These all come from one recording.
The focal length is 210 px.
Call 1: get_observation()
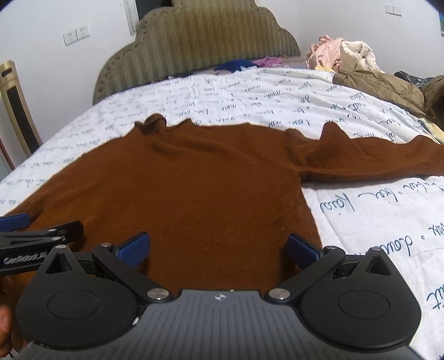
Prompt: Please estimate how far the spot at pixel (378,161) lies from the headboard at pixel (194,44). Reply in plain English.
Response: The Euclidean distance from the spot at pixel (378,161) to the headboard at pixel (194,44) measures 150.7 centimeters.

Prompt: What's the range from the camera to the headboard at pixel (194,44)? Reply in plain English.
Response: The z-distance from the camera to the headboard at pixel (194,44) is 126.6 centimeters.

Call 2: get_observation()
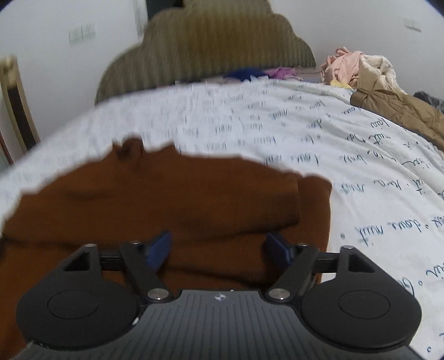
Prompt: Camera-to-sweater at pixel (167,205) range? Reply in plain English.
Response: From the lens, the sweater at pixel (167,205) is about 21.5 centimeters away.

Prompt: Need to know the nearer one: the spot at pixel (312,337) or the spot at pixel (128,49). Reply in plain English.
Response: When the spot at pixel (312,337) and the spot at pixel (128,49) are compared by distance to the camera, the closer is the spot at pixel (312,337).

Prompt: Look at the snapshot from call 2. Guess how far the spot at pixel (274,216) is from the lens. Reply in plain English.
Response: From the lens, the spot at pixel (274,216) is about 17.1 centimeters away.

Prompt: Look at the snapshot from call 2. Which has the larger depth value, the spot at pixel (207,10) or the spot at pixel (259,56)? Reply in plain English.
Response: When the spot at pixel (207,10) and the spot at pixel (259,56) are compared by camera distance, the farther is the spot at pixel (259,56).

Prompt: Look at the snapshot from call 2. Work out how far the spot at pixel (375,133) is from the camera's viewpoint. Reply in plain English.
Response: The spot at pixel (375,133) is at a depth of 26.9 centimeters.

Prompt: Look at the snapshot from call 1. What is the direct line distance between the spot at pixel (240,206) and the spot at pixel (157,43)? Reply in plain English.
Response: The real-world distance between the spot at pixel (240,206) and the spot at pixel (157,43) is approximately 141.0 centimeters.

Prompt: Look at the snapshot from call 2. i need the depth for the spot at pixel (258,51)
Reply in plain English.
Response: The estimated depth of the spot at pixel (258,51) from the camera is 144.0 centimeters.

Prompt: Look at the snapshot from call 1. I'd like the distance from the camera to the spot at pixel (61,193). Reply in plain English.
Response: The camera is separated from the spot at pixel (61,193) by 26.5 centimeters.

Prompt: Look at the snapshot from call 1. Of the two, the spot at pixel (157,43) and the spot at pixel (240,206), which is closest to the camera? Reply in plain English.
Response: Between the spot at pixel (240,206) and the spot at pixel (157,43), the nearer to the camera turns out to be the spot at pixel (240,206).

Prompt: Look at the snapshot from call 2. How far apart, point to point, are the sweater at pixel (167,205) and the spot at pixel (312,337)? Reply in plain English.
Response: The distance of the sweater at pixel (167,205) from the spot at pixel (312,337) is about 19.5 centimeters.

